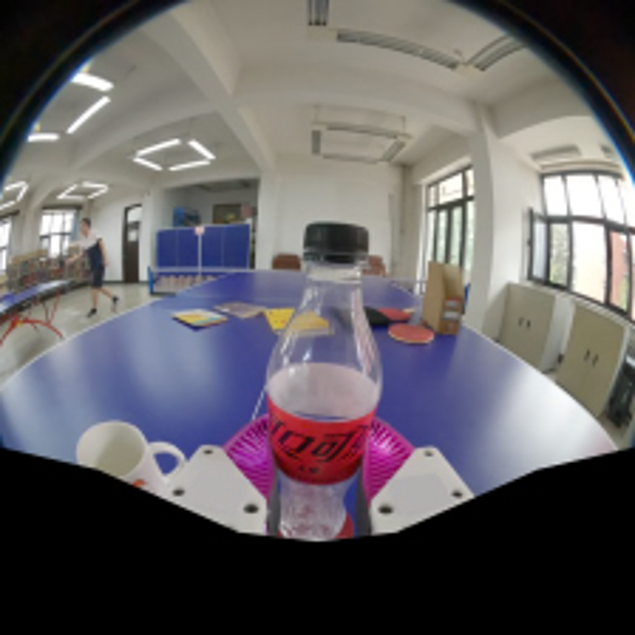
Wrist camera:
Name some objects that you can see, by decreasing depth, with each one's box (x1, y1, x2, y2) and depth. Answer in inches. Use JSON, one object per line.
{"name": "brown chair", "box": [363, 255, 386, 278], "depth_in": 241.4}
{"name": "brown chair", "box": [272, 252, 300, 269], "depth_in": 233.2}
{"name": "red table tennis paddle", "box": [377, 309, 411, 323], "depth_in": 39.1}
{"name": "yellow book", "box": [264, 309, 295, 332], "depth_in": 34.1}
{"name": "brown cardboard file box", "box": [422, 261, 465, 335], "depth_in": 31.7}
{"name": "red table tennis paddle", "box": [388, 323, 434, 343], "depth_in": 31.5}

